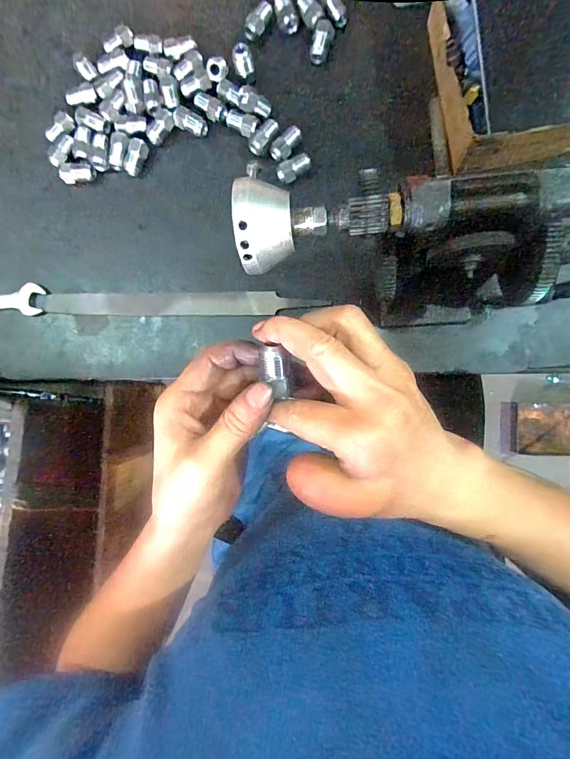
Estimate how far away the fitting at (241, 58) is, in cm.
38.4
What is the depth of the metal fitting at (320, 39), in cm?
38.2
